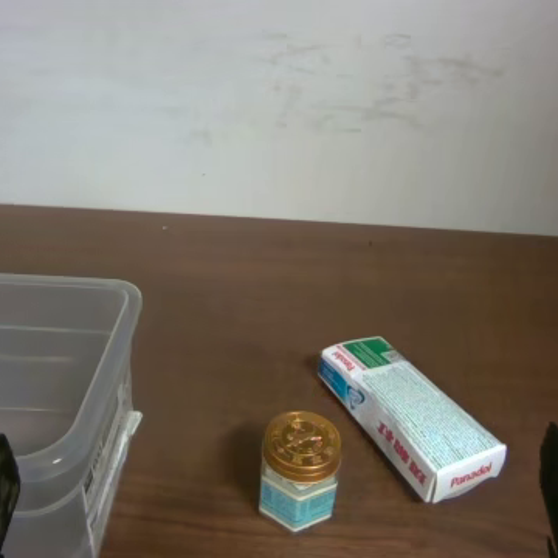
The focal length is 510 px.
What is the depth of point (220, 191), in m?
0.61
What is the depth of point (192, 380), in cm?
36.4
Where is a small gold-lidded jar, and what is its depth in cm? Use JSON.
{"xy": [301, 444], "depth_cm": 25.0}
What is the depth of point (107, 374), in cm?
22.2
